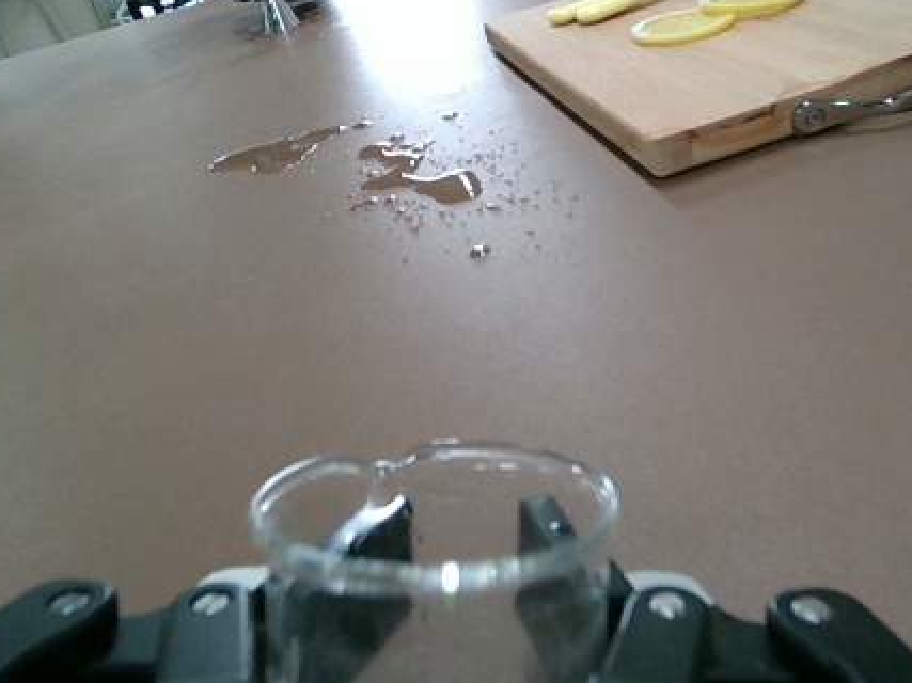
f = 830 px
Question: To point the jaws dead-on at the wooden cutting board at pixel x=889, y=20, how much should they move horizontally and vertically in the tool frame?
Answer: 7.2 inches to the right, 5.2 inches up

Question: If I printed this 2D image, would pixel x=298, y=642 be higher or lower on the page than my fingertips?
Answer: lower

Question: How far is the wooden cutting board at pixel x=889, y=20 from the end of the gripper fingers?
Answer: 13.0 inches

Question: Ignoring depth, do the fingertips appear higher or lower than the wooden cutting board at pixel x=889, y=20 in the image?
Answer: lower

